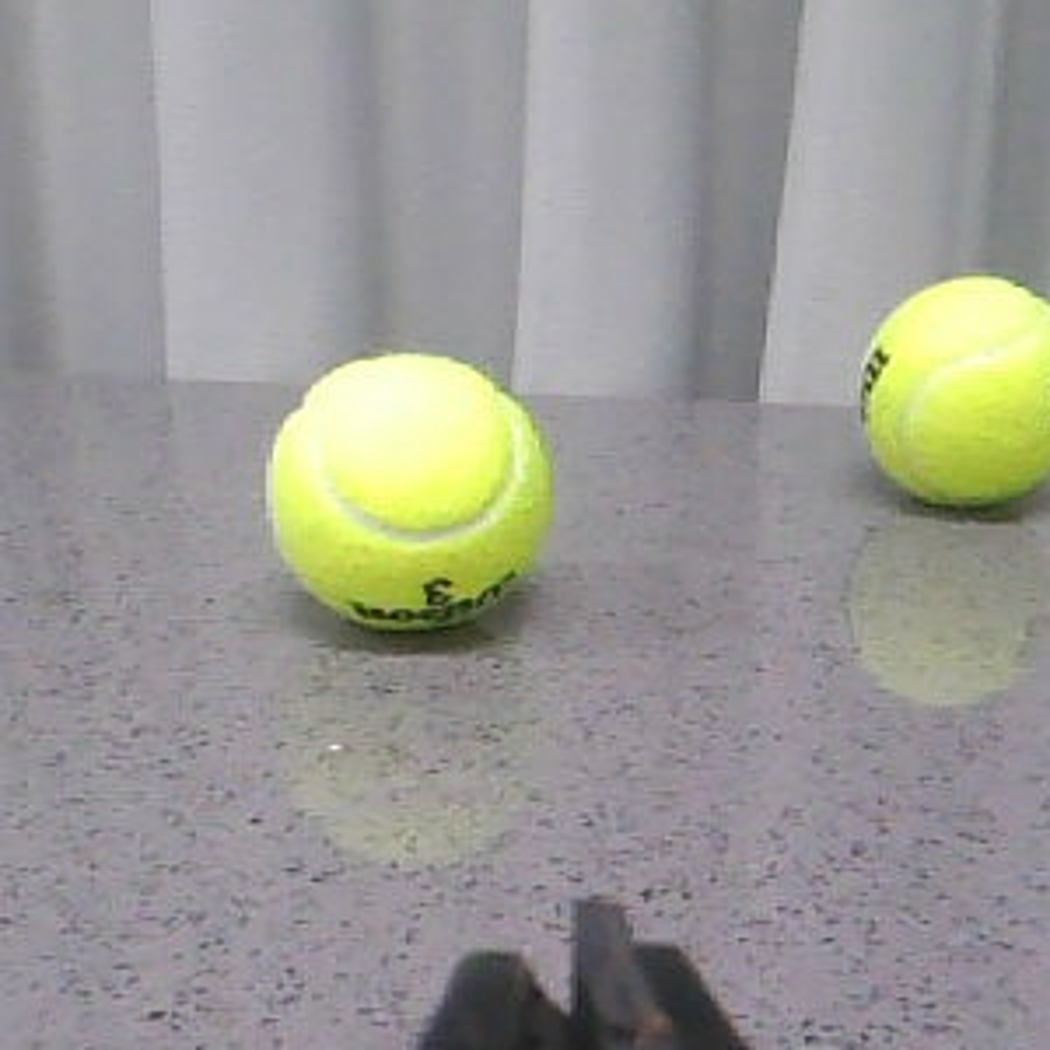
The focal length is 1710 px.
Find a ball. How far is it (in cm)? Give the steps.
Position in the image: (411, 491)
Edge pixels: (267, 493), (551, 493)
Span in the image = 551 - 267 = 284 px
True span ≈ 6.4 cm
Distance from the camera = focal length × true span / span in the image = 1710 × 6.4 / 284 = 38.5 cm
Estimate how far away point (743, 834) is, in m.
0.320
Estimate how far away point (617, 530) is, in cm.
48.3
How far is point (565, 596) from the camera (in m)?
0.432
